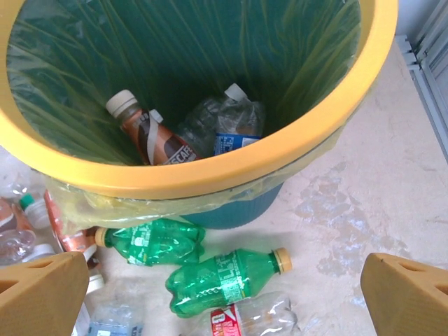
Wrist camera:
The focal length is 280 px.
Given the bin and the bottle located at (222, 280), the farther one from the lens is the bottle.
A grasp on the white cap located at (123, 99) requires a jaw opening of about 1.9 centimeters.
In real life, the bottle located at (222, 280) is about 15.3 centimeters long.
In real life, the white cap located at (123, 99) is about 3.2 centimeters long.
